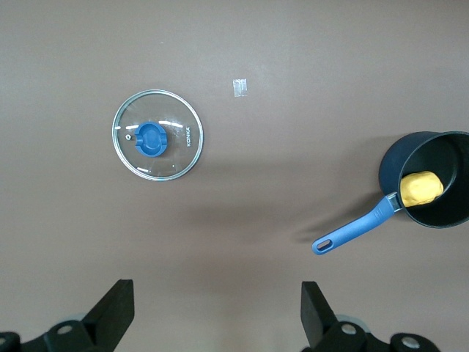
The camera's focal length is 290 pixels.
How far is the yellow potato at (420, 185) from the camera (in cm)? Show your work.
True size ≈ 5.9 cm
Edges: (418, 172), (424, 203)
Size in the image = sqrt((424 - 418)^2 + (203 - 172)^2) = 32 px
Depth = focal length * true size / size in the image = 290 * 5.9 / 32 = 53.5 cm
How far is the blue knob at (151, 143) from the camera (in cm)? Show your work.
True size ≈ 6.1 cm
Edges: (150, 121), (152, 157)
Size in the image = sqrt((152 - 150)^2 + (157 - 121)^2) = 36 px
Depth = focal length * true size / size in the image = 290 * 6.1 / 36 = 49.1 cm
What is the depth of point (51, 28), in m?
0.500
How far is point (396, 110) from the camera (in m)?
0.531
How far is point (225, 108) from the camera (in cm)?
53.0
